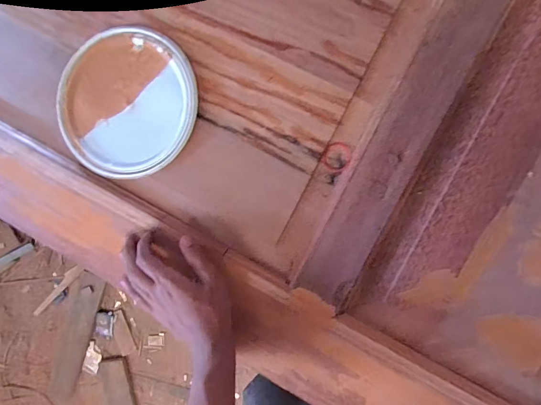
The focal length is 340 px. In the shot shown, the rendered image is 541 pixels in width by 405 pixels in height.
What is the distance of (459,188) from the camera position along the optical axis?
37.2 cm

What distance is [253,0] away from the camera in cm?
40.3

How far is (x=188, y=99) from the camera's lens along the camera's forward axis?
0.412 metres

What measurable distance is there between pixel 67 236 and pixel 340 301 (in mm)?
348

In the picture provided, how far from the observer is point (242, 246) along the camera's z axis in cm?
41.9

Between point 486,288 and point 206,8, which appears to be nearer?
point 486,288

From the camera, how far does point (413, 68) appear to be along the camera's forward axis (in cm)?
37.1

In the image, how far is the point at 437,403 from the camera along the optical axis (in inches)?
14.87

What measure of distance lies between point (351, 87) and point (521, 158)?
0.192 meters

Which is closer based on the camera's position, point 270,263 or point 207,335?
point 207,335

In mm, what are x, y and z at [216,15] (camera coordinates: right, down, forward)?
(-64, -223, 410)

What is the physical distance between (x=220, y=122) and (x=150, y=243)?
6.59 inches

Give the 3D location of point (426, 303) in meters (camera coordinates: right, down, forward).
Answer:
(0.171, 0.112, 0.379)

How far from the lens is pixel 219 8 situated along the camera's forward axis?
0.410m

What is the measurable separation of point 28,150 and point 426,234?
507 mm

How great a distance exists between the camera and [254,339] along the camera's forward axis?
0.404m

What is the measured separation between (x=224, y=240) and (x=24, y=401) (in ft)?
5.818

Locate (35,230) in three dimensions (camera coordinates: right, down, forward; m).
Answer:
(-0.312, 0.038, 0.458)

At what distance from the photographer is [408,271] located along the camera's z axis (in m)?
0.380

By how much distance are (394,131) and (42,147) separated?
44.3cm
